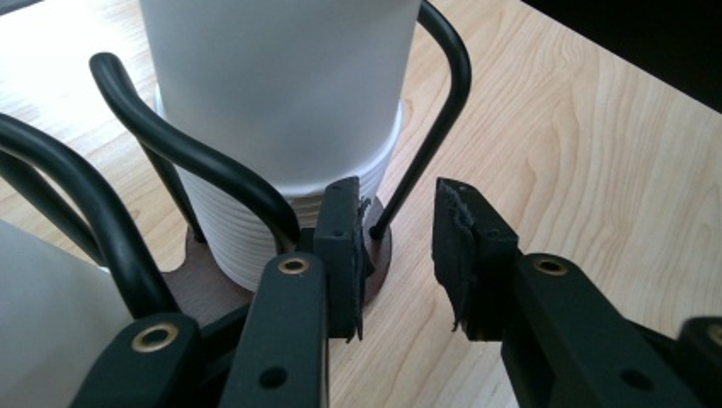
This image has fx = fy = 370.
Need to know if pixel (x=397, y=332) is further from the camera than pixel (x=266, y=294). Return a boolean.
True
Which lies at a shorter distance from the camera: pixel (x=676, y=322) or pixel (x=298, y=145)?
Pixel (x=298, y=145).
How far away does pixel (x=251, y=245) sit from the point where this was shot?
Roughly 118 millimetres.
